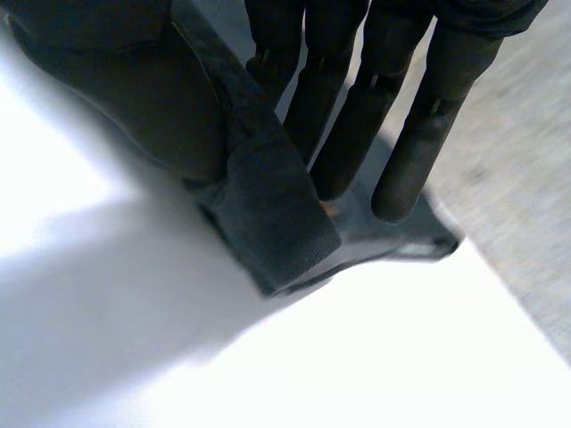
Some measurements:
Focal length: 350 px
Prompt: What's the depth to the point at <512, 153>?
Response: 511 mm

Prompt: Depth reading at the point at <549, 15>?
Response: 464 mm

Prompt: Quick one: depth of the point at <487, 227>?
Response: 545 mm

